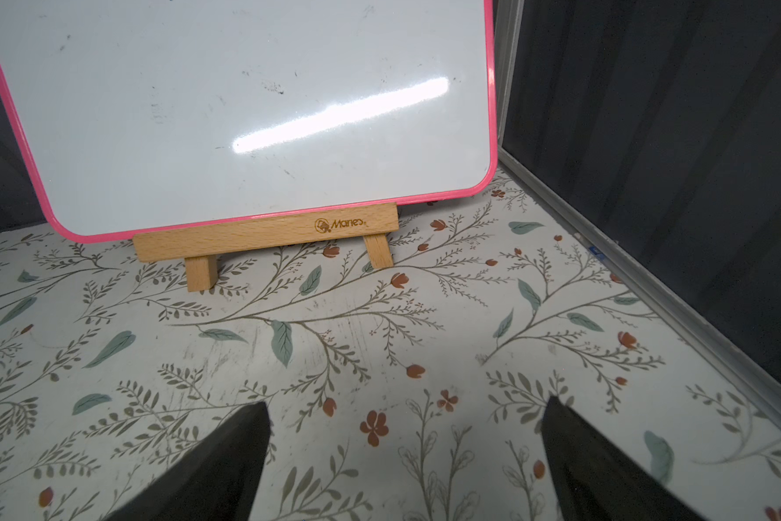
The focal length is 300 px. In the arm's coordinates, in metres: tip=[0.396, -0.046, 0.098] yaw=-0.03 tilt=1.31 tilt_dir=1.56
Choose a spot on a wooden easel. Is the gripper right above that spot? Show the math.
Wooden easel: pixel (254, 237)
Where the gripper would land: (419, 488)
Offset right in the image ≈ -0.120 m
Offset up in the image ≈ 0.134 m
Image right, in the arm's axes = (cos(yaw), sin(yaw)) = (cos(-0.03), sin(-0.03)) = (1.000, -0.030)
Image up, in the arm's axes = (-sin(yaw), cos(yaw)) = (0.030, 1.000)
Move = offset right × image right + offset up × image up = -0.120 × (1.000, -0.030) + 0.134 × (0.030, 1.000) = (-0.116, 0.138) m
New position = tip + move = (0.396, -0.046) + (-0.116, 0.138) = (0.280, 0.092) m
Distance to move = √((-0.116)² + 0.138²) = 0.180 m
Lined up (within 0.02 m)? 0.180 ≥ 0.02, so no
